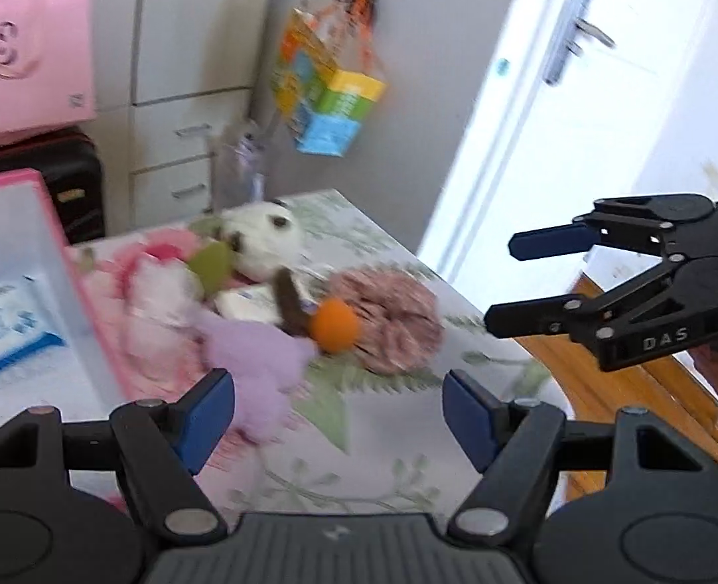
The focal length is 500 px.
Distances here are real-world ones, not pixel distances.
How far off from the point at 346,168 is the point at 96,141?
1.914 ft

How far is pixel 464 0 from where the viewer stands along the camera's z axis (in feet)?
2.368

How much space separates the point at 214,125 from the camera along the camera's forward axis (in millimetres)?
1218

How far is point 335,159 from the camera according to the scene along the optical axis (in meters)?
1.077

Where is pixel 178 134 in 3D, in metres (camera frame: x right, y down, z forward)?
(-0.455, -0.396, 1.150)

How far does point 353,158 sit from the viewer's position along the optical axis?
103.2 centimetres

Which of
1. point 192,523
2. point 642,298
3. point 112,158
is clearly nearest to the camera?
point 192,523

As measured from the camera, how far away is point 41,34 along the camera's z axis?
649 mm

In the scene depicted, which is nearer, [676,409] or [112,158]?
[112,158]

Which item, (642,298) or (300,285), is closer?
(642,298)

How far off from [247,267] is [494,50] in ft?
1.852

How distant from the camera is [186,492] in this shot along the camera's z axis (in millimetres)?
69

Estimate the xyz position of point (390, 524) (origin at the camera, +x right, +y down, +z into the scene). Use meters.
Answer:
(0.005, 0.032, 0.062)

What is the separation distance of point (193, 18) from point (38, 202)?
2.757ft

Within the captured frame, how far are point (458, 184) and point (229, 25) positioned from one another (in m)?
0.679

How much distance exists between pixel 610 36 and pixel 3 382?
1.148m

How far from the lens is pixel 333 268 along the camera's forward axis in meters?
0.515

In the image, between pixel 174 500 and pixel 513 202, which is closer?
pixel 174 500

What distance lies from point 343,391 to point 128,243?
25.9 centimetres

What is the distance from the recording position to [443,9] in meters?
0.757

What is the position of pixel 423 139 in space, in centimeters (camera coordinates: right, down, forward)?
(12.2, -28.0, 88.3)

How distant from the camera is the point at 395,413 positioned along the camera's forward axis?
39.8 centimetres

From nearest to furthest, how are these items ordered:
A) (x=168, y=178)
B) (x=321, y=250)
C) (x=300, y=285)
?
(x=300, y=285), (x=321, y=250), (x=168, y=178)
